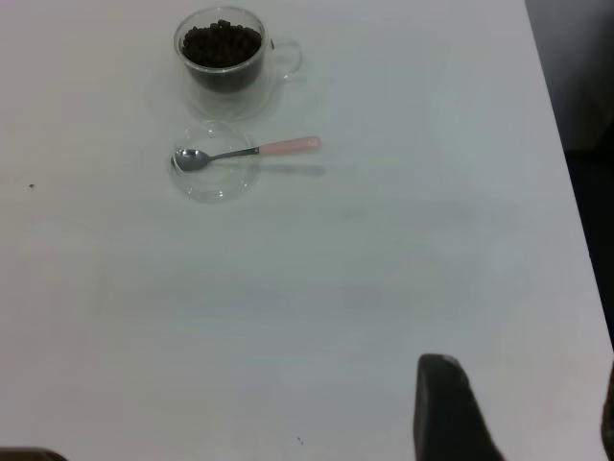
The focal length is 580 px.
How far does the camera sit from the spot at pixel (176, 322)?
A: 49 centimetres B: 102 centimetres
A: 49 centimetres
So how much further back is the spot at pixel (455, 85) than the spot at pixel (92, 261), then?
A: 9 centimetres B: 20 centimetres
A: 9 centimetres
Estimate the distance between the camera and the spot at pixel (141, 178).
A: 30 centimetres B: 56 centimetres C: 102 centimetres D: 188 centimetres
B: 56 centimetres
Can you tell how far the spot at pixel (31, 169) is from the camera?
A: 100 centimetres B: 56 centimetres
B: 56 centimetres
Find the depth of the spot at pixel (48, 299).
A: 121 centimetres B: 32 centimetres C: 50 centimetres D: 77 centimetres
C: 50 centimetres
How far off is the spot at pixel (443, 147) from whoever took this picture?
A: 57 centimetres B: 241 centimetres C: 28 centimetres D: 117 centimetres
A: 57 centimetres
